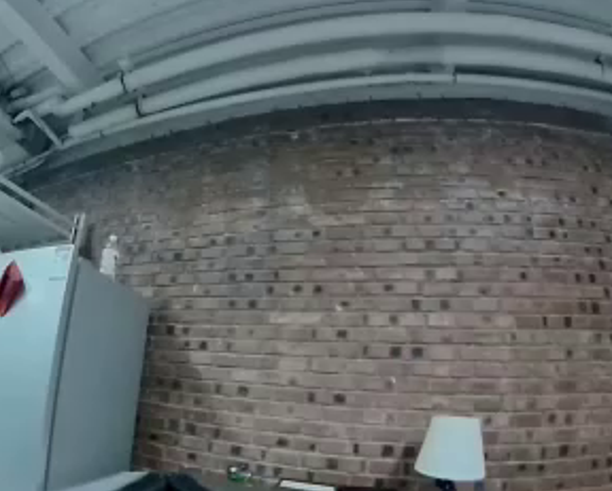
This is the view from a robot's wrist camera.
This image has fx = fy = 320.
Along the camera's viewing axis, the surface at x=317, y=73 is 5ft out.
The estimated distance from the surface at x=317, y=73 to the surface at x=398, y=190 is 2ft.
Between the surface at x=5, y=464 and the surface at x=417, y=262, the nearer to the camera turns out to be the surface at x=5, y=464.
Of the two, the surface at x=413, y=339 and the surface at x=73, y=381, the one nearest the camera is the surface at x=73, y=381.
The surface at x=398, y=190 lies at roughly 5ft from the camera.
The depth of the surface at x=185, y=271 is 5ft.
